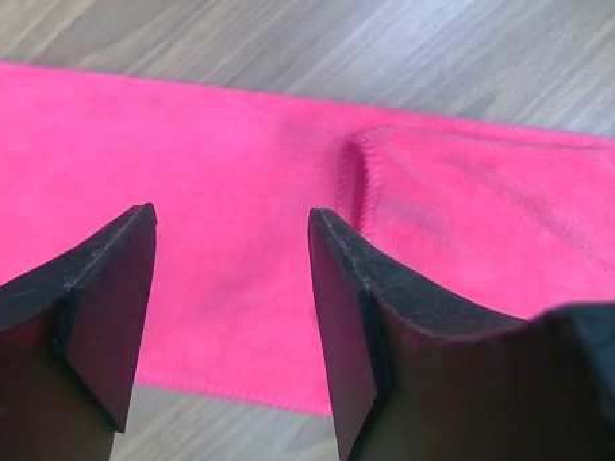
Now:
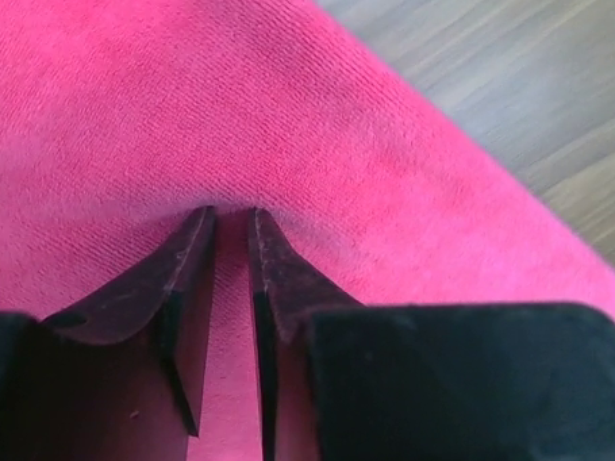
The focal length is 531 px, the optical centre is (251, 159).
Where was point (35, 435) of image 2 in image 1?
on the gripper
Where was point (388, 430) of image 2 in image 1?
on the gripper
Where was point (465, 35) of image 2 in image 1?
out of view
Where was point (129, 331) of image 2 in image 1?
on the gripper
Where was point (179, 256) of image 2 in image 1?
on the gripper
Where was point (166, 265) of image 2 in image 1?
on the gripper
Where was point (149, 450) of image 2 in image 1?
on the gripper
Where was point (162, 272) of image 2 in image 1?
on the gripper
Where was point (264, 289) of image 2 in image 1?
on the gripper
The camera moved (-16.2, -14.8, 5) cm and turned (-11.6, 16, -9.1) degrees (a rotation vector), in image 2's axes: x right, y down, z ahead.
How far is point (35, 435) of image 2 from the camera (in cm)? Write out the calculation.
Match in image 1: it moves with the camera, so can't triangulate
Depth ≈ 3.8 cm
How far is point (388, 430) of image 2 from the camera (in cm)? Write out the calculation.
Match in image 1: it moves with the camera, so can't triangulate
Depth ≈ 3.0 cm
